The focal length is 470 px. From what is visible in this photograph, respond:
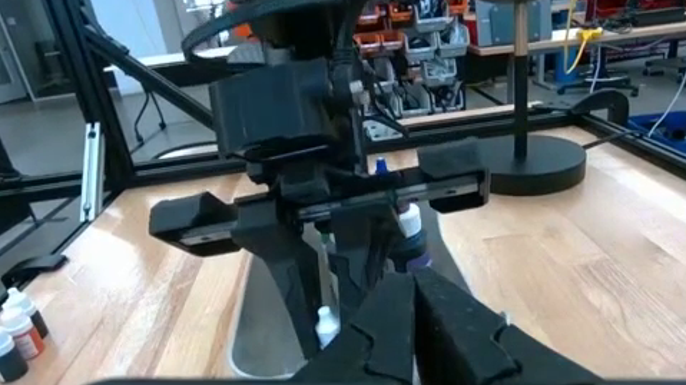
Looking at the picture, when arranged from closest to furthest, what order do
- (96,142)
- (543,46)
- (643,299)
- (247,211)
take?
(247,211), (643,299), (96,142), (543,46)

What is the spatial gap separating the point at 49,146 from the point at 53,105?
1.639 m

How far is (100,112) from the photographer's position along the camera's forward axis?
693 mm

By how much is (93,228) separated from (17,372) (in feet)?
0.920

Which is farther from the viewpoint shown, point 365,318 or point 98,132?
point 98,132

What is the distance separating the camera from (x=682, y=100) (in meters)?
3.172

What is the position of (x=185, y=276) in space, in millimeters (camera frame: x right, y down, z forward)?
(-154, 84, 464)

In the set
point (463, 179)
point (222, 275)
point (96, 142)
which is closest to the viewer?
point (463, 179)

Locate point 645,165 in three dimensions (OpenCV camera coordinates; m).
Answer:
(0.372, -0.033, 0.552)

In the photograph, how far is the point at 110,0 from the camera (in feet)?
14.934

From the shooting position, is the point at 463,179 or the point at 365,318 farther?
the point at 463,179

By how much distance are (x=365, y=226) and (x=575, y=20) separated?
2.512 meters

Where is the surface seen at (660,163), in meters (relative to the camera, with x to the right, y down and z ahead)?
(0.385, -0.035, 0.542)

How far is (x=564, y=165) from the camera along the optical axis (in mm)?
524

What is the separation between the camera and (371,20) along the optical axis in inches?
86.75

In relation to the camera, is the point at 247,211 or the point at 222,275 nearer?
the point at 247,211

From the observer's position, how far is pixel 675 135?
241.7 cm

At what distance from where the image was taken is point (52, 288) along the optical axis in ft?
1.580

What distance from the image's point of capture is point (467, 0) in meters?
2.220

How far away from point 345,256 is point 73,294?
1.166ft

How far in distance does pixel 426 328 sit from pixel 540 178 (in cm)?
47.8

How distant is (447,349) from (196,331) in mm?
347

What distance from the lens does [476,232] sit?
465 millimetres
